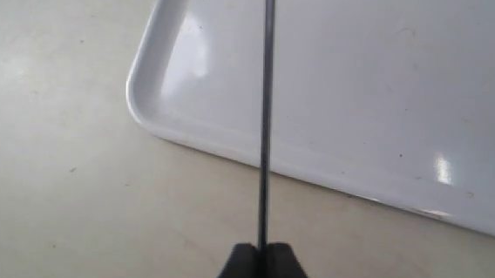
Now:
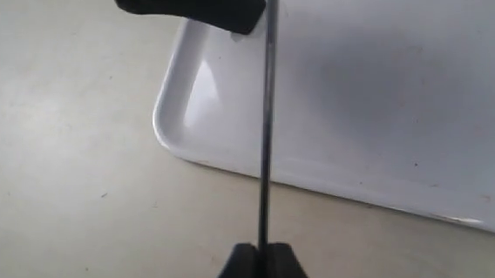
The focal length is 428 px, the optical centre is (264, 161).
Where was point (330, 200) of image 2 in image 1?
[311, 188]
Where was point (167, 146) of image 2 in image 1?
[141, 122]
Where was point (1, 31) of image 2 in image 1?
out of view
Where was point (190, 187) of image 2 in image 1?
[165, 167]
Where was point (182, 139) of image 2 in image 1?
[158, 116]
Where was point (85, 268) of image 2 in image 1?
[53, 246]
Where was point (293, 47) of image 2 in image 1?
[280, 21]
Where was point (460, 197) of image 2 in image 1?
[443, 192]
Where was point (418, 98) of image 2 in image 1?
[408, 86]
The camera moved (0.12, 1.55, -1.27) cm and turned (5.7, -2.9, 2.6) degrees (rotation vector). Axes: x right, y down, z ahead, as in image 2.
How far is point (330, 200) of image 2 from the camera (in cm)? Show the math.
Same point in image 1: (311, 188)
Lens distortion: small
With the camera's turn undone = (311, 188) rotated by (-5.7, 2.9, -2.6) degrees = (336, 229)
Parallax in y = 229 - 200 = 29 px
Pixels from centre = 229 - 161 = 68 px
Depth = (focal length * move down - pixels from centre * move ahead) / parallax = (428 * 1.55 - 68 * (-1.27)) / 29 = (663.4 - (-86.36)) / 29 = 749.76 / 29 = 25.9 cm
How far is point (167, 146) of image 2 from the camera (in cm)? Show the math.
Same point in image 1: (141, 122)
Lens distortion: small
With the camera's turn undone = (141, 122) rotated by (-5.7, 2.9, -2.6) degrees = (164, 170)
Parallax in y = 170 - 146 = 24 px
Pixels from centre = 170 - 161 = 9 px
Depth = (focal length * move down - pixels from centre * move ahead) / parallax = (428 * 1.55 - 9 * (-1.27)) / 24 = (663.4 - (-11.43)) / 24 = 674.83 / 24 = 28.1 cm
